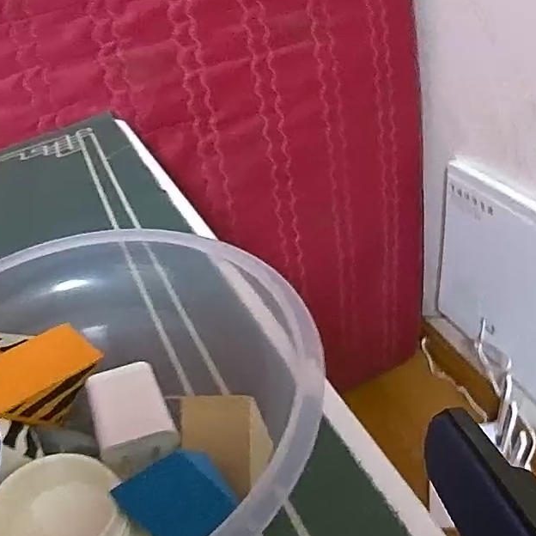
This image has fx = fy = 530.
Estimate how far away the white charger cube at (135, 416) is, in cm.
20.8
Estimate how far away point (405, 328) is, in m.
1.054
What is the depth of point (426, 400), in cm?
101.1
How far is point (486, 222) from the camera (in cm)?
77.4
